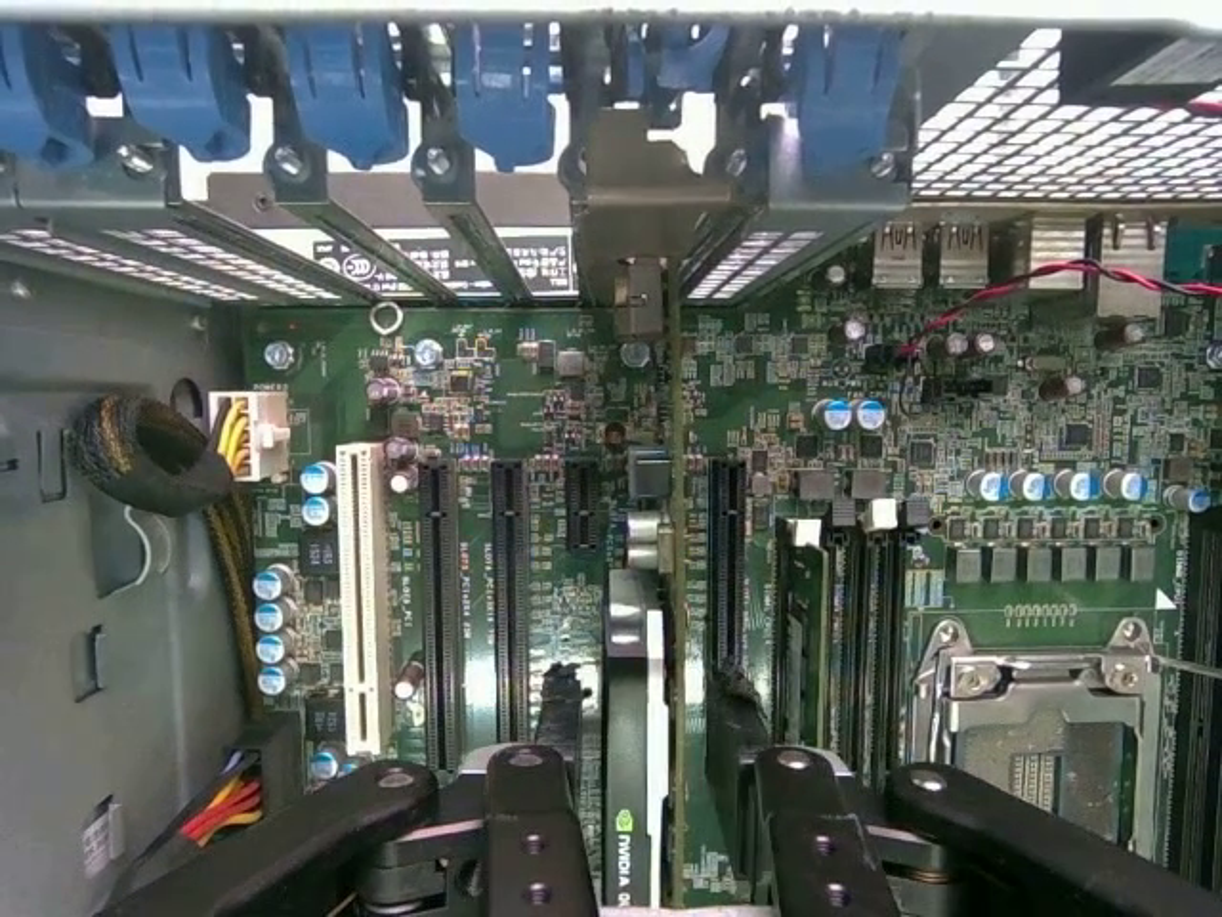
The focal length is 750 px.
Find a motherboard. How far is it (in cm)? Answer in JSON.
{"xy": [930, 549], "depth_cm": 21.9}
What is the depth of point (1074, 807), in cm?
22.6
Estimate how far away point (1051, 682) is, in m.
0.22
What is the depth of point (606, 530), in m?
0.22
